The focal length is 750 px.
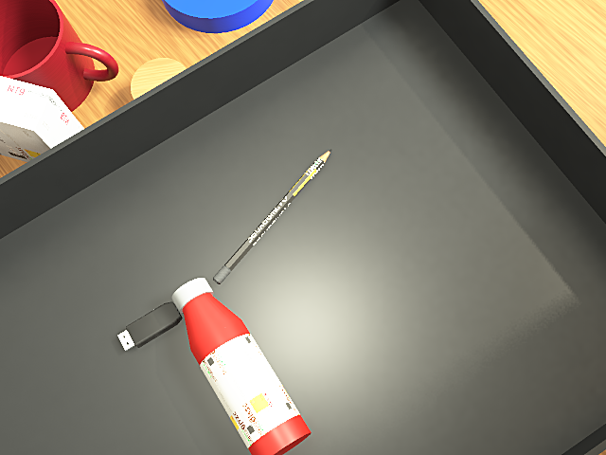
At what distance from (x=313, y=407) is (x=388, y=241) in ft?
0.477

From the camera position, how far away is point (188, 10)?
672mm

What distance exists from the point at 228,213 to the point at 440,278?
183 mm

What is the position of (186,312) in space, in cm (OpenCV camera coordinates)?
(-8.9, 6.5, 57.2)

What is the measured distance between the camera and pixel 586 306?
1.904 feet

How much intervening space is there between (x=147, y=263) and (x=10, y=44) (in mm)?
248

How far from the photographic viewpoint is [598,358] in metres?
0.567

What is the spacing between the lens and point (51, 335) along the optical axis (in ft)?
1.994

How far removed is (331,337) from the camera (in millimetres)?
589

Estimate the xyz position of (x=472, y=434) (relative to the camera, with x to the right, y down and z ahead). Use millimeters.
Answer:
(126, 155, 557)

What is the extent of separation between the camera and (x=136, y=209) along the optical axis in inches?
25.08

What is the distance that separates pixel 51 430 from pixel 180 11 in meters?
0.372

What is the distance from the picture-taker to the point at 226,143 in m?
0.650

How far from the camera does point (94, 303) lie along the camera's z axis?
613 millimetres

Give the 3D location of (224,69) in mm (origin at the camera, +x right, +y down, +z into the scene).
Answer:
(-64, -130, 616)

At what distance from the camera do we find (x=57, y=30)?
686 mm

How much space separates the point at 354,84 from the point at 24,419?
1.273 ft

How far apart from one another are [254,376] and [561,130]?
11.87 inches
